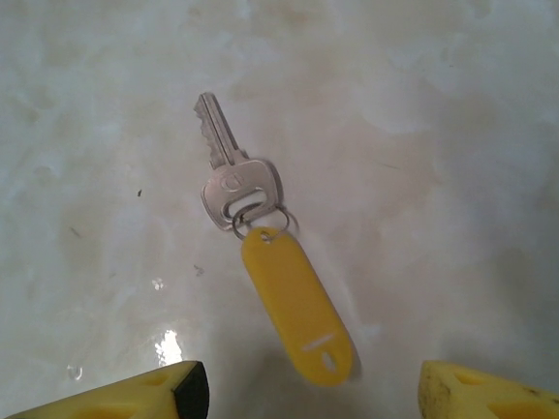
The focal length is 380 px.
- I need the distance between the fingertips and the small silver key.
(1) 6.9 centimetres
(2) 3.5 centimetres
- (1)
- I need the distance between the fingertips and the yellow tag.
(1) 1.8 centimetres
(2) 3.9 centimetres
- (1)
